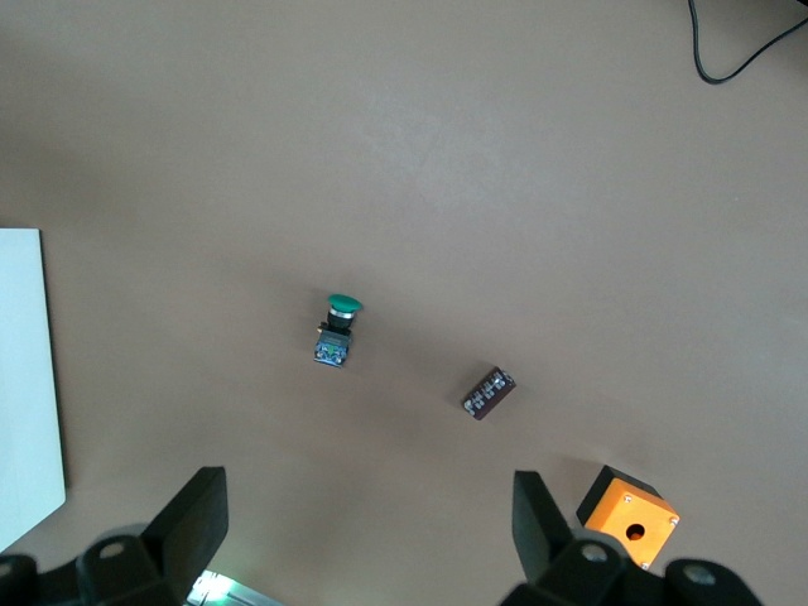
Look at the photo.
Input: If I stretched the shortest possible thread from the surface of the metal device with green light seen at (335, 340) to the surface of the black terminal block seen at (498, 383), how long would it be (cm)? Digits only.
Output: 14.7
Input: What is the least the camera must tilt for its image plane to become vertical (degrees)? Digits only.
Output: 80
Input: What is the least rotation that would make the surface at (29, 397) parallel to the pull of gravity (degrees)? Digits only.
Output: 2
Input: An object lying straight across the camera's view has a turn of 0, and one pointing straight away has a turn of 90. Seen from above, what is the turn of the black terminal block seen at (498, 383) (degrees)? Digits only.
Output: 47
